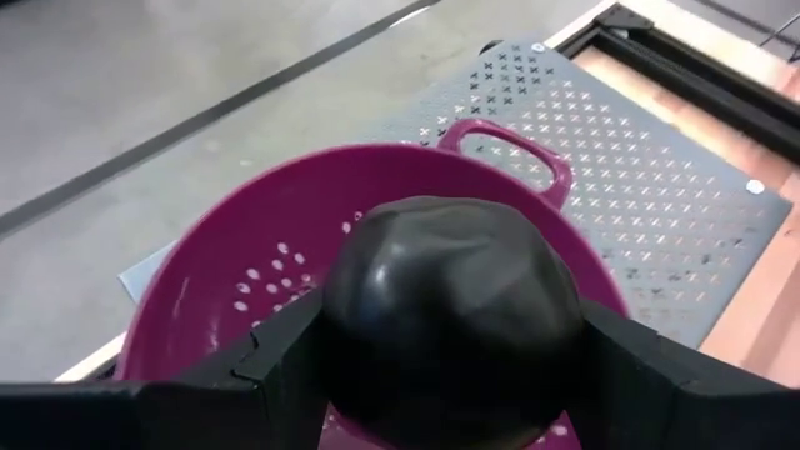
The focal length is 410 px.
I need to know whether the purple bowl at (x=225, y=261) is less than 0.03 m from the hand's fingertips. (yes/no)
no
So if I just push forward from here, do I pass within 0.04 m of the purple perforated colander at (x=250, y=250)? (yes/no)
no
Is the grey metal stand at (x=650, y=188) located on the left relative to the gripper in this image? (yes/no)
no
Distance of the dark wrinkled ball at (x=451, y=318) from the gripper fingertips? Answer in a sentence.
That's about 0.039 m.
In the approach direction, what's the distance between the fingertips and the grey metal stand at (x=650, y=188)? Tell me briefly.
About 0.140 m along the axis.
